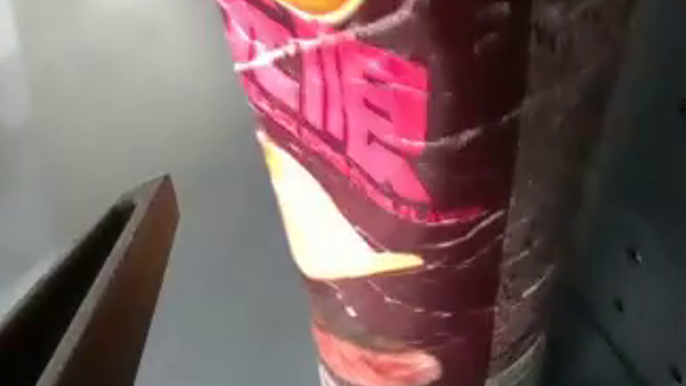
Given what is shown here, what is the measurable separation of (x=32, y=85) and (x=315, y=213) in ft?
0.834

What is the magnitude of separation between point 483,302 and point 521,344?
0.028 m

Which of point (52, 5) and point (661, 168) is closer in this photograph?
point (661, 168)

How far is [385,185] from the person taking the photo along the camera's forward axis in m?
0.108

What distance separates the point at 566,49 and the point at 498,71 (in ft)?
0.035

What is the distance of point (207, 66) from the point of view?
0.332 m

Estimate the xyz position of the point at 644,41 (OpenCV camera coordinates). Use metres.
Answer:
(0.065, -0.033, 0.145)

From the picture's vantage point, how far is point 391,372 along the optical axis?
0.152 metres

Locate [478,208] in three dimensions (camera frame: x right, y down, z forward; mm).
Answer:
(22, 3, 109)

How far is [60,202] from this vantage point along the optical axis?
28.2 cm

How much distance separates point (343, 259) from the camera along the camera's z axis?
129mm

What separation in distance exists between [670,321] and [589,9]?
4.62 inches

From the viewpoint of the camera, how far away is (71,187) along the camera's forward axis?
0.287 metres

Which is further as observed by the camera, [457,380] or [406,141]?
[457,380]

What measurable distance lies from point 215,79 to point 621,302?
0.208 meters

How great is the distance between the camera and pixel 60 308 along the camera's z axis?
0.315ft

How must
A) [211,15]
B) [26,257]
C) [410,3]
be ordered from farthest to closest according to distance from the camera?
[211,15] → [26,257] → [410,3]

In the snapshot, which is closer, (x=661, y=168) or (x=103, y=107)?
(x=661, y=168)

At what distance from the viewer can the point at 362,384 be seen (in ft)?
0.543

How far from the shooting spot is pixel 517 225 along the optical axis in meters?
0.115

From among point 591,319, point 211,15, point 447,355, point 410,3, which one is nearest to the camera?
point 410,3

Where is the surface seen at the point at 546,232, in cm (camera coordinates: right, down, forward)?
(3.7, 0.7, 12.1)

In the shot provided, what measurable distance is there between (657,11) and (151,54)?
25.6 cm
